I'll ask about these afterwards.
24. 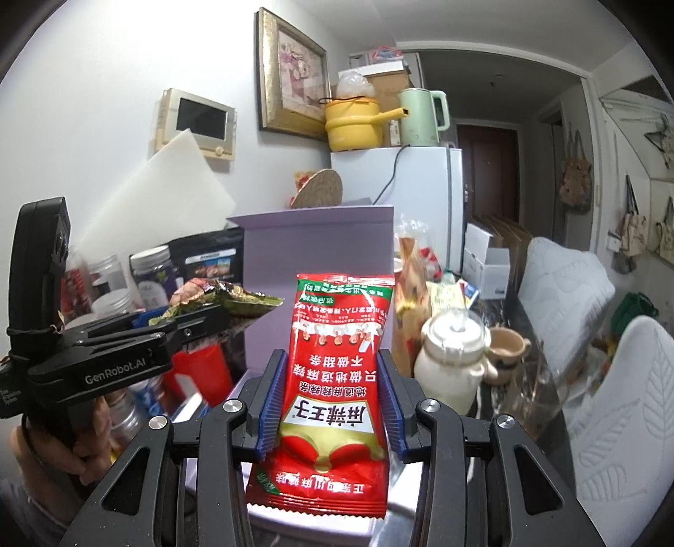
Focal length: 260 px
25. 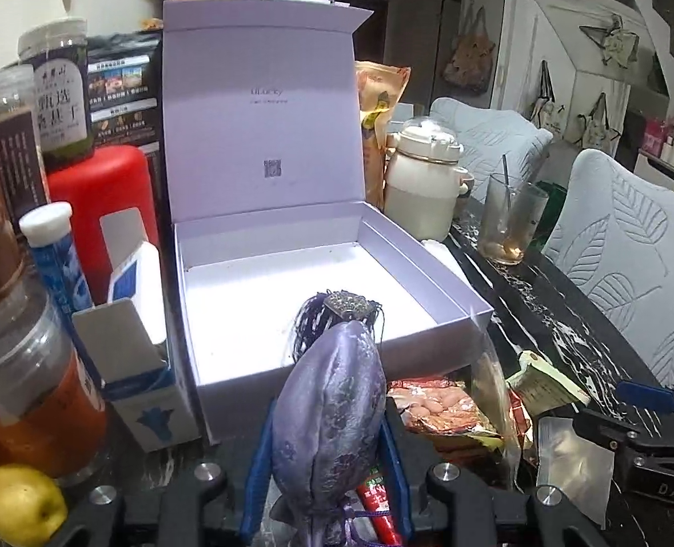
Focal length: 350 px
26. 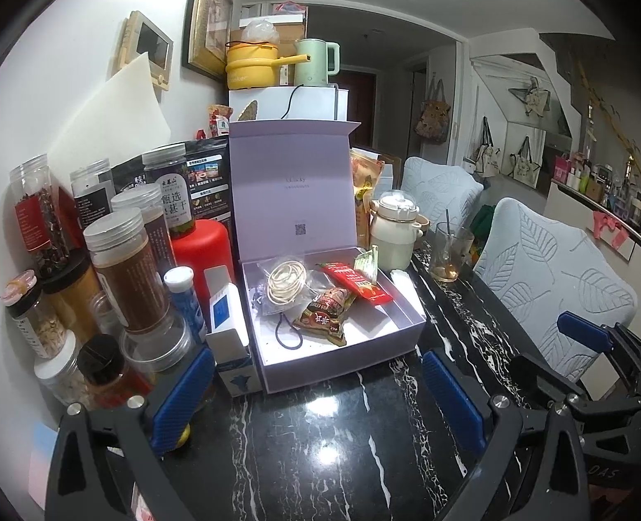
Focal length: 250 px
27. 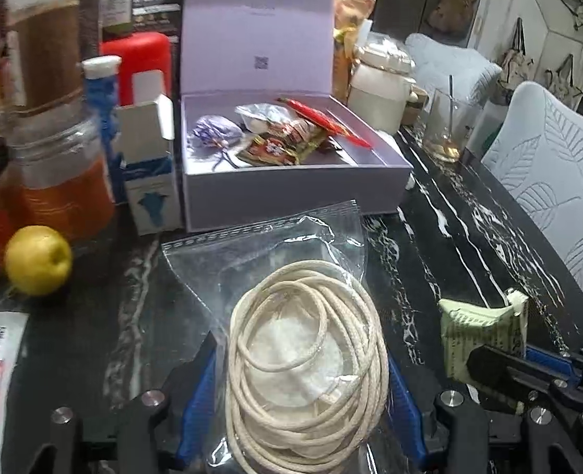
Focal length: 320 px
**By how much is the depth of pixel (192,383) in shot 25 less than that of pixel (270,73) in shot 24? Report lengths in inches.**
14.3 inches

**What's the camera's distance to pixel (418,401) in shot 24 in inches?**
3.2 inches

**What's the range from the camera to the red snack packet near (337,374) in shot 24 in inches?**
4.4 inches

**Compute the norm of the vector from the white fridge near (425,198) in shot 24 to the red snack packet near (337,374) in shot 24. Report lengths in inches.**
35.6 inches

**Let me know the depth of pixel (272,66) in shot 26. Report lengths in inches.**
31.7 inches

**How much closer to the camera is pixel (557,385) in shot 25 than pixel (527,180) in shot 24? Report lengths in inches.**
89.3 inches

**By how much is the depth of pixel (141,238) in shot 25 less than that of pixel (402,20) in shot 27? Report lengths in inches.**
98.9 inches

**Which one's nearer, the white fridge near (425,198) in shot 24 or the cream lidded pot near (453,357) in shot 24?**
the cream lidded pot

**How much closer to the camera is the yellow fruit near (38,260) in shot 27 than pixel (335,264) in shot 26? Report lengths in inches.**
10.3 inches

